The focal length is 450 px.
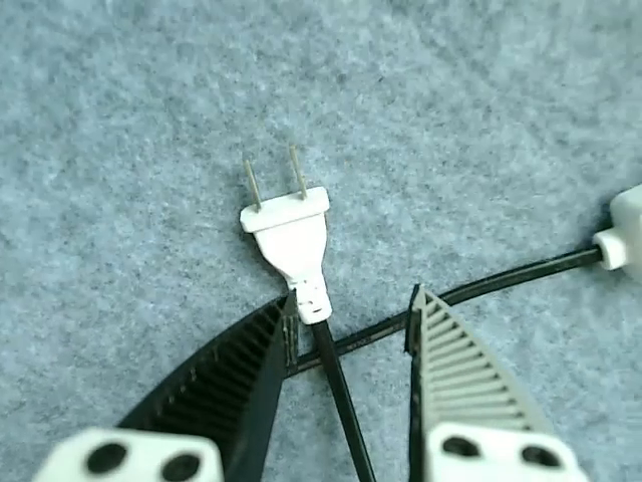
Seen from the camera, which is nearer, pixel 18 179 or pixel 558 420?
pixel 18 179

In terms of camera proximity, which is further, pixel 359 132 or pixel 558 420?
pixel 558 420

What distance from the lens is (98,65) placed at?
12.0 centimetres

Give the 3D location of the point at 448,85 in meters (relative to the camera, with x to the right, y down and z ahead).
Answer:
(0.035, -0.042, 0.124)

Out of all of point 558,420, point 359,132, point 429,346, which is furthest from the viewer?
point 558,420

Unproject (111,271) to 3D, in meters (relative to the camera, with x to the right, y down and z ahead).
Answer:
(-0.063, 0.009, 0.137)

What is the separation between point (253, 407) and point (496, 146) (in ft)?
0.314

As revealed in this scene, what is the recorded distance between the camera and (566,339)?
15.1 cm

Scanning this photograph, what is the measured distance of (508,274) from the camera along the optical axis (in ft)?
0.461

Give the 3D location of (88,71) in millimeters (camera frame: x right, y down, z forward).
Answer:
(-62, -45, 120)

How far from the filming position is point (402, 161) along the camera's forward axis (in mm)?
130

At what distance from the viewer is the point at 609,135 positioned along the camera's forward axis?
0.130 metres

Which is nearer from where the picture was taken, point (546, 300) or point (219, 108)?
point (219, 108)

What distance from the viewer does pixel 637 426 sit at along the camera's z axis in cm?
16.5

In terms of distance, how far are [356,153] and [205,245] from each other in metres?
0.053

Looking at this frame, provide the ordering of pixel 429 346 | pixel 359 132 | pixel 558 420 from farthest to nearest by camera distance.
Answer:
pixel 558 420 > pixel 359 132 > pixel 429 346

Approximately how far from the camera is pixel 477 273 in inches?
5.59

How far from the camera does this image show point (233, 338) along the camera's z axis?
0.348 feet

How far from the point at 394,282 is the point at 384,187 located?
3.1 cm

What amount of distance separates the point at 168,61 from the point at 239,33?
0.020 metres

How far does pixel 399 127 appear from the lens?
4.99 inches

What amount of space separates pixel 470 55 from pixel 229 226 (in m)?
0.082

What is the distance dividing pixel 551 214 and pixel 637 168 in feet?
0.091
